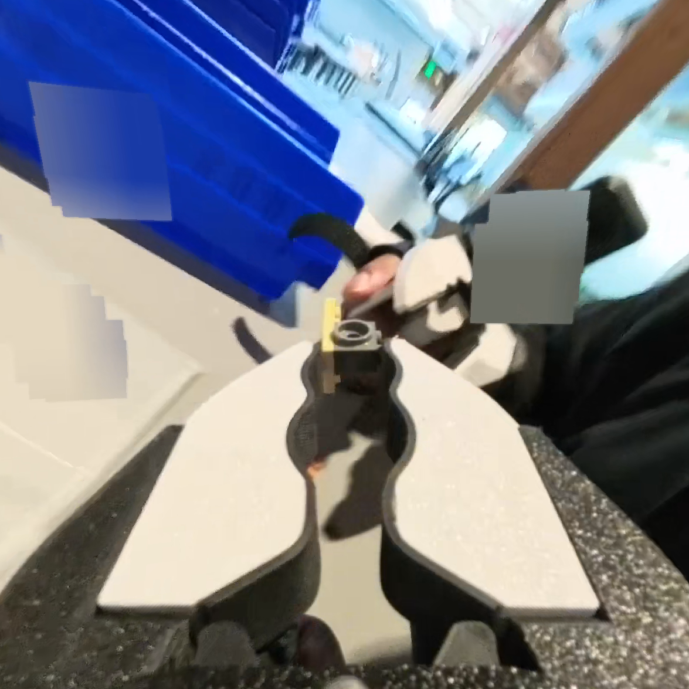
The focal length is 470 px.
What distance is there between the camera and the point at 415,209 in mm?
1947

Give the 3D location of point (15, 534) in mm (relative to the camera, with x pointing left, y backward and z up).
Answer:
(97, -136, -57)

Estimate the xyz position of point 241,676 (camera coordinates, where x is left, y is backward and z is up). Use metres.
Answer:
(0.011, -0.048, -0.036)

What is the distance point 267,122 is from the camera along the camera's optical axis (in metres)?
0.28

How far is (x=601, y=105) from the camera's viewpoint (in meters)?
1.51

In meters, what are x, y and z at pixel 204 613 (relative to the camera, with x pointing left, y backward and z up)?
(0.018, -0.059, -0.036)

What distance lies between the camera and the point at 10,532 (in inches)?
5.35

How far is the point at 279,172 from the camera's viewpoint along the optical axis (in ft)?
0.98

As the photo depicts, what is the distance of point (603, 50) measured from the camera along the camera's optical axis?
198.74 inches

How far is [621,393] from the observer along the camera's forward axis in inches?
13.02

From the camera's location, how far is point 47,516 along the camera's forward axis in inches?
5.73

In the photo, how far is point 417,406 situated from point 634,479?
0.837 feet

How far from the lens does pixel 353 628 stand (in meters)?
0.19

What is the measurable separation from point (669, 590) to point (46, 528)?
16.0 centimetres

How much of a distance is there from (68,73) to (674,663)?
33.6 centimetres
